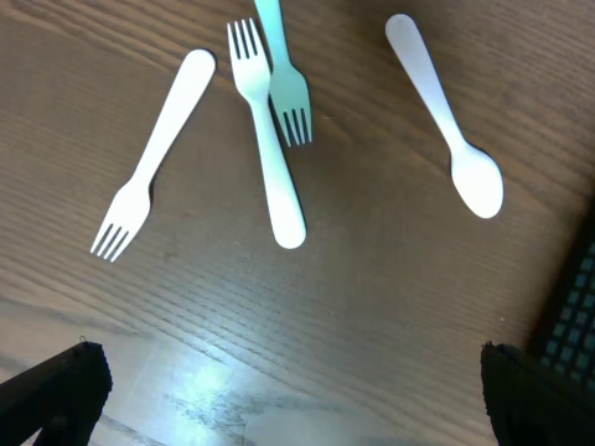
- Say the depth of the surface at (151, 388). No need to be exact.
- I'd estimate 28 cm.
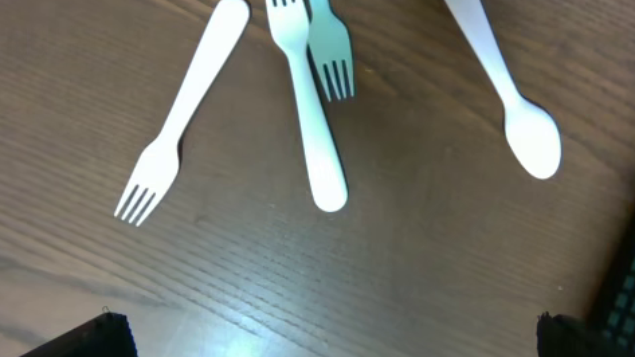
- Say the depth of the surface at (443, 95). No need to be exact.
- I'd estimate 29 cm.
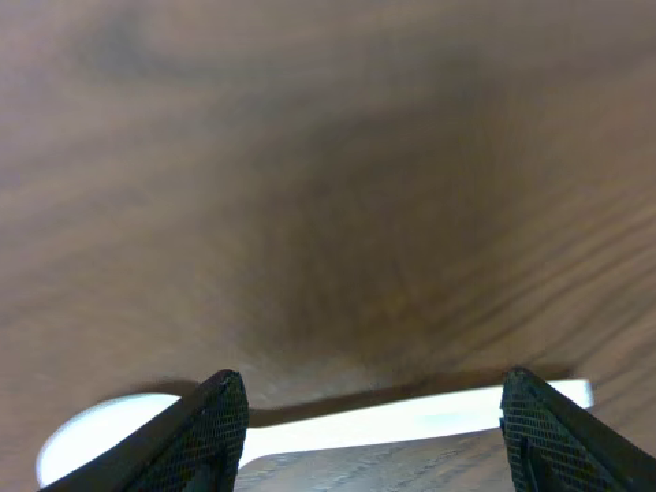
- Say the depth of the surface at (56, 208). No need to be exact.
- I'd estimate 16 cm.
